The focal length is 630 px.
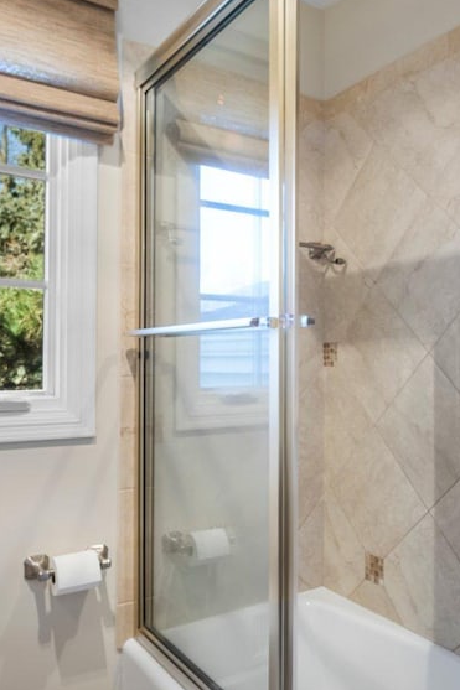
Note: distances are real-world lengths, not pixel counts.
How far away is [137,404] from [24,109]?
2.94 feet

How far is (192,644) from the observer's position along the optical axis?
5.69 ft

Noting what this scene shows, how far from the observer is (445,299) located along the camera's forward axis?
1853 millimetres

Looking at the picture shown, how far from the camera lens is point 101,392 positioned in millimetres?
1964

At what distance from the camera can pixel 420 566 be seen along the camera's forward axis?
75.0 inches

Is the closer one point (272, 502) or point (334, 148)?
point (272, 502)

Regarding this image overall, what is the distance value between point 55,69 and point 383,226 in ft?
3.61

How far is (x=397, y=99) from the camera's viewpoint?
6.76ft

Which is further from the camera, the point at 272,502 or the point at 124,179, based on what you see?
the point at 124,179

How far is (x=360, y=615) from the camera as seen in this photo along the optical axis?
2.08 m

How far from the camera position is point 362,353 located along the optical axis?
219cm

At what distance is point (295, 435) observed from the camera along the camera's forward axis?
1.35 metres

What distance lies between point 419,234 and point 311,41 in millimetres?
953

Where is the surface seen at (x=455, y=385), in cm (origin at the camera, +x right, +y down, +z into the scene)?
(66, 12, 180)

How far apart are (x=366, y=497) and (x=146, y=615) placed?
2.62 feet

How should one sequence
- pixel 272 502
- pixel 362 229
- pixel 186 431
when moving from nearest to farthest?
pixel 272 502 → pixel 186 431 → pixel 362 229

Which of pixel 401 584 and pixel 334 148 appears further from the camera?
pixel 334 148

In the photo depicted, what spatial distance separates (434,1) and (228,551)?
68.8 inches

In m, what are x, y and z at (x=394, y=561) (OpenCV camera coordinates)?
(0.54, 0.70, 2.01)

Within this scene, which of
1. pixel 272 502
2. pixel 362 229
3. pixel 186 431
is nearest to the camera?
pixel 272 502

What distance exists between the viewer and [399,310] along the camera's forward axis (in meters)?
2.03

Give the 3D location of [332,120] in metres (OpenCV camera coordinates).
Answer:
(0.39, -0.84, 2.36)

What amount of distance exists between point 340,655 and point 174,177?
1596 millimetres
